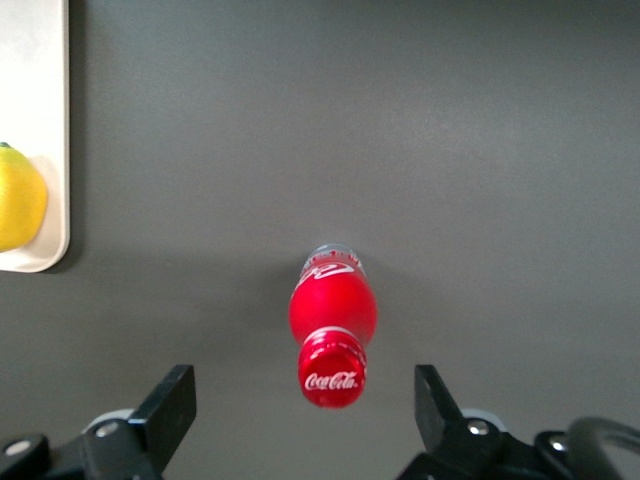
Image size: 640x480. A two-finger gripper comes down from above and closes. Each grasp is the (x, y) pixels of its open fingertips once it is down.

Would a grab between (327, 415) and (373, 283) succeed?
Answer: Yes

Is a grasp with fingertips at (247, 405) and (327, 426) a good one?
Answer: No

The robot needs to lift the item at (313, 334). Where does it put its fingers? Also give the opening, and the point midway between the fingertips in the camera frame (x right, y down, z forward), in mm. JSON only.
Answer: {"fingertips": [[279, 334], [385, 333]], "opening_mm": 48, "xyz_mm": [3, 43, 175]}

